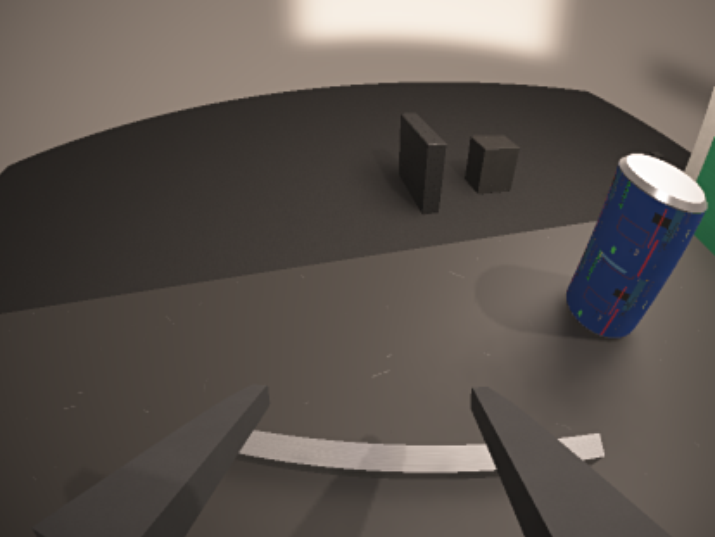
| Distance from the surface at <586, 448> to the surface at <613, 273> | 11 centimetres |
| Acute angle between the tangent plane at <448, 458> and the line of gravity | 90° |
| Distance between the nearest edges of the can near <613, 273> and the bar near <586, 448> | 9 centimetres |
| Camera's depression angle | 43° |
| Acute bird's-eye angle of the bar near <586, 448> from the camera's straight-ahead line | 82° |
